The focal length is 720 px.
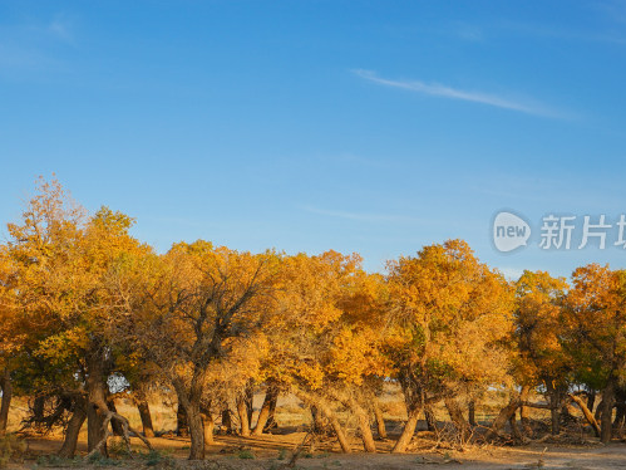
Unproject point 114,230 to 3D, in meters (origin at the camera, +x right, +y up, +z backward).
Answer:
(-10.07, 0.21, -35.86)

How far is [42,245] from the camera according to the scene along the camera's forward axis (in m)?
32.9

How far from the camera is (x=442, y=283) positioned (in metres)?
36.8

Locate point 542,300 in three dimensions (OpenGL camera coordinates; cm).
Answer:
(1503, -434, -4812)

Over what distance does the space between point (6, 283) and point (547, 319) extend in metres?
31.9

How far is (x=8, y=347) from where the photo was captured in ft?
102

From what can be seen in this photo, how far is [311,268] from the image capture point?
1508 inches

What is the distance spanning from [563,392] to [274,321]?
90.2ft

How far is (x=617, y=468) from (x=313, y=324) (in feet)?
47.0

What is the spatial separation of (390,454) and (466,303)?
877 cm

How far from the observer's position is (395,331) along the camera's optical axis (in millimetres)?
37190

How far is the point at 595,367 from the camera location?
4764 cm

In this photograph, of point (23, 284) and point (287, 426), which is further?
point (287, 426)

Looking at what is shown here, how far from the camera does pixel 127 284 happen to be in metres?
30.8

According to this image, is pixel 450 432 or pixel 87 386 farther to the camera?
pixel 450 432

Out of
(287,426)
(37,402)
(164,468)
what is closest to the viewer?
(164,468)

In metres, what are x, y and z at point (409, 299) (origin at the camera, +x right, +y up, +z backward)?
(4.83, -3.26, -36.44)

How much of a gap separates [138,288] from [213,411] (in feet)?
39.2

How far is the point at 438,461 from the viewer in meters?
34.2

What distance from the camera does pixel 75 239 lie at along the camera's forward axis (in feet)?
110

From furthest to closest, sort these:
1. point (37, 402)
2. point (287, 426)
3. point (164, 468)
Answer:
point (287, 426), point (37, 402), point (164, 468)

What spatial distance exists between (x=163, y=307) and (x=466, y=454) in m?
17.9
